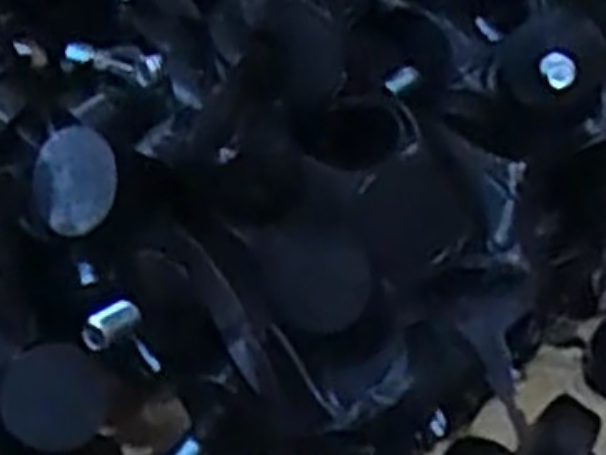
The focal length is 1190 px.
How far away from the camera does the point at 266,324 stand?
281mm

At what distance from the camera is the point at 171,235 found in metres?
0.269

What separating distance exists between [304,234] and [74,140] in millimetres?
60

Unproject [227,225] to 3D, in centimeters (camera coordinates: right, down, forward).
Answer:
(-1.8, 0.0, 27.7)

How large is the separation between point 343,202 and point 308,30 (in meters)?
0.043

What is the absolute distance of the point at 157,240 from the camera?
0.271m

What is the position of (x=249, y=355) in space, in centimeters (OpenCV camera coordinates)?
(-1.2, 2.9, 26.9)

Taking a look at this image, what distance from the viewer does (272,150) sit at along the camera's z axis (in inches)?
10.80

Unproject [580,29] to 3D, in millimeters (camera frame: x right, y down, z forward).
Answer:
(77, -55, 335)

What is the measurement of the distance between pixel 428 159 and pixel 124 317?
9.1cm

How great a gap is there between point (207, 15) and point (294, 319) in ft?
0.241

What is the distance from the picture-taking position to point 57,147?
27.4 centimetres

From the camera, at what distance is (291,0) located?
0.975 feet

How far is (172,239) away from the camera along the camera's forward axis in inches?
10.61

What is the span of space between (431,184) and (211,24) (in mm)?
76

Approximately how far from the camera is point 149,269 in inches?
10.84

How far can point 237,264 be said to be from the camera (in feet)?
0.923
